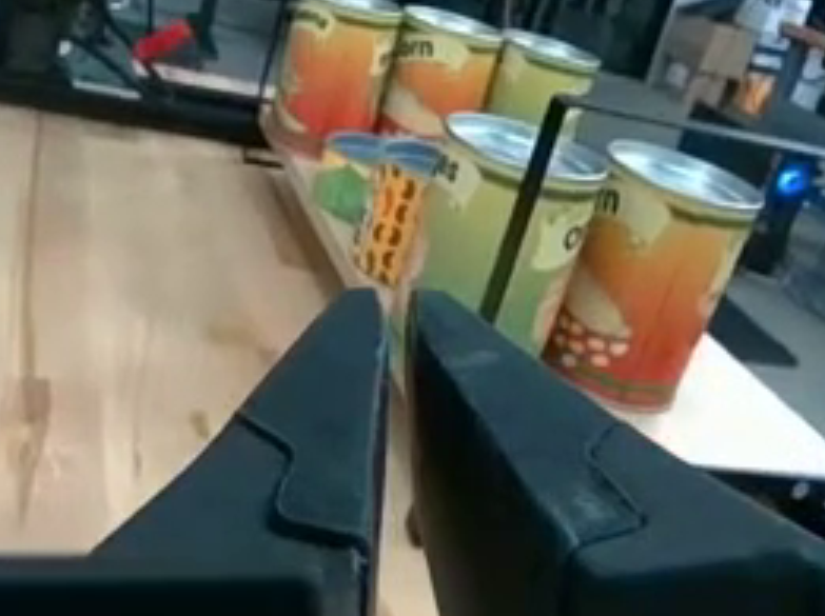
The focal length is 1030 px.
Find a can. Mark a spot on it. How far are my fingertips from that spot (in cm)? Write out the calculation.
Where the fingertips would meet: at (414, 346), depth: about 10.9 cm
Can: at (678, 210), depth: about 40.6 cm
Forward = object depth - fingertip depth = 40.6 - 10.9 = 29.7 cm
Right of the fingertips: about 13.3 cm
Down from the fingertips: about -0.3 cm
Distance = sqrt(forward^2 + right^2 + down^2) = sqrt(29.7^2 + 13.3^2 + (-0.3)^2) = 32.5 cm
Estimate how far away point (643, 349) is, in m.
0.426
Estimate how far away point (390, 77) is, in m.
0.645
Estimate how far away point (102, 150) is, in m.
0.599
